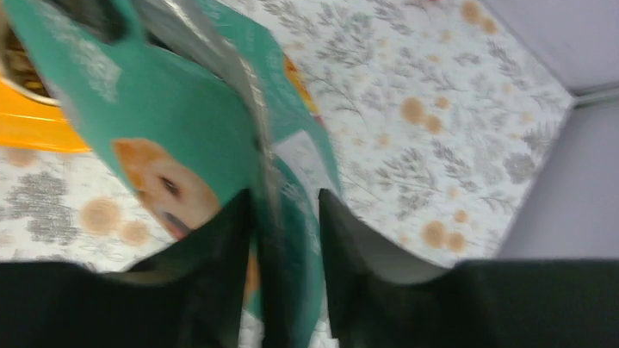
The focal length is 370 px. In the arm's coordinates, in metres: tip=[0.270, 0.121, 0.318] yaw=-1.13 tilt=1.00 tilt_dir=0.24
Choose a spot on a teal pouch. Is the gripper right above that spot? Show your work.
Teal pouch: pixel (160, 115)
Spot straight below the gripper: (213, 189)
Gap right in the image: about -0.048 m
Gap up in the image: about 0.032 m
Image right, in the arm's axes = (cos(yaw), sin(yaw)) = (cos(-1.13), sin(-1.13)) = (0.427, -0.904)
Image up, in the arm's axes = (-sin(yaw), cos(yaw)) = (0.904, 0.427)
Move = gap right * image right + gap up * image up = -0.048 * (0.427, -0.904) + 0.032 * (0.904, 0.427) = (0.008, 0.057) m
New position = tip + move = (0.270, 0.121) + (0.008, 0.057) = (0.278, 0.178) m
Length of the move = sqrt(0.008^2 + 0.057^2) = 0.058 m
Lined up (within 0.02 m)? 0.058 >= 0.02, so no
